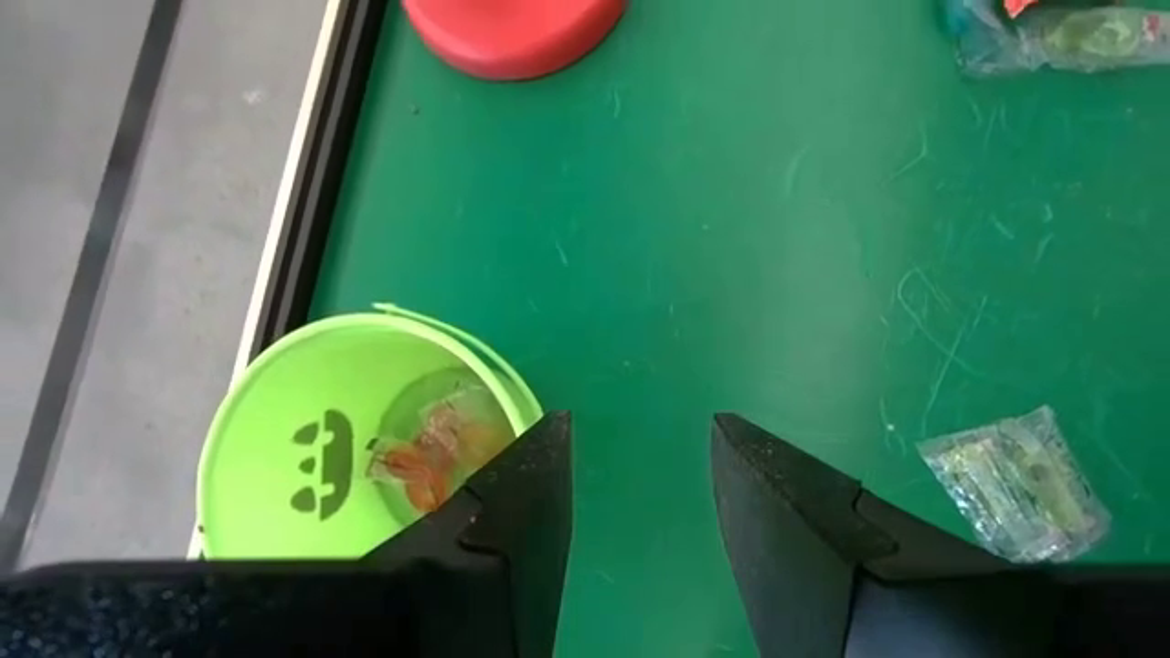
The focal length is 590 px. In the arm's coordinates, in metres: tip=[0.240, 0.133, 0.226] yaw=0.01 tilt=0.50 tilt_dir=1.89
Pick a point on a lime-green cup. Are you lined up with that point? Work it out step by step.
Lime-green cup: pixel (289, 499)
Spot straight below the gripper: (677, 417)
Error right in the picture ~ -0.187 m
Error up in the picture ~ -0.040 m
Picture right, in the arm's axes = (cos(yaw), sin(yaw)) = (cos(0.01), sin(0.01)) = (1.000, 0.010)
Picture up, in the arm's axes = (-sin(yaw), cos(yaw)) = (-0.010, 1.000)
Move = error right * picture right + error up * picture up = -0.187 * (1.000, 0.010) + (-0.040) * (-0.010, 1.000) = (-0.187, -0.042) m
Goal = tip + move = (0.240, 0.133) + (-0.187, -0.042) = (0.053, 0.091) m
Distance to move = sqrt((-0.187)**2 + (-0.042)**2) = 0.192 m
Lined up (within 0.02 m)? 0.192 >= 0.02, so no
